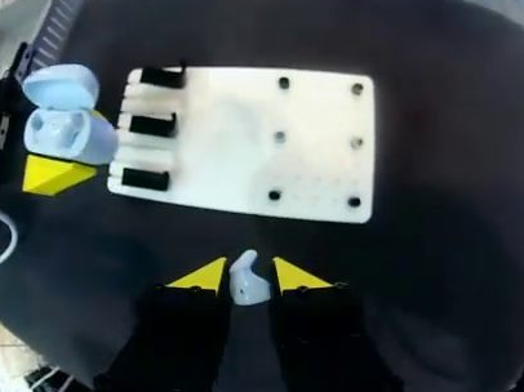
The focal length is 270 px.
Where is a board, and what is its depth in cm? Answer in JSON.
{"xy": [251, 141], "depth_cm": 28.2}
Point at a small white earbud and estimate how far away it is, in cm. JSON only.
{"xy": [245, 281], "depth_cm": 9.3}
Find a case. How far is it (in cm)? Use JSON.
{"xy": [70, 130], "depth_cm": 10.1}
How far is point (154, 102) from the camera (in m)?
0.303
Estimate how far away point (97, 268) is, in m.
0.285
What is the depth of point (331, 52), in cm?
29.3
